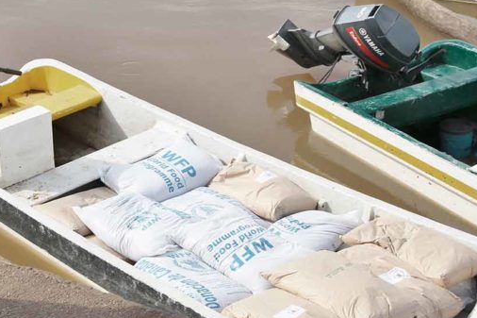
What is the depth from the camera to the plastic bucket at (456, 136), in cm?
657.4
